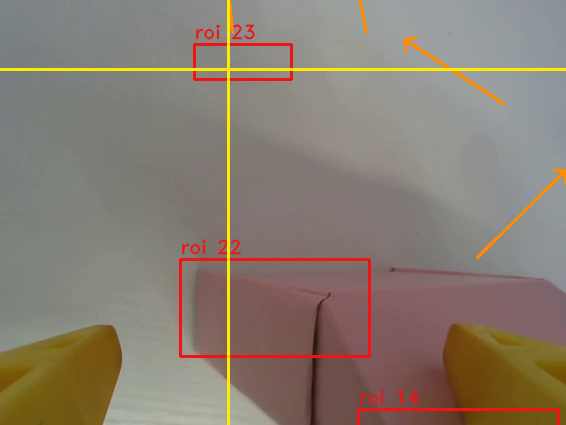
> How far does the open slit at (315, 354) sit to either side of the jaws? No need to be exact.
8 mm right.
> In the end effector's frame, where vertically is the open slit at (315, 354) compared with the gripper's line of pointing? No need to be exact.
6 mm down.
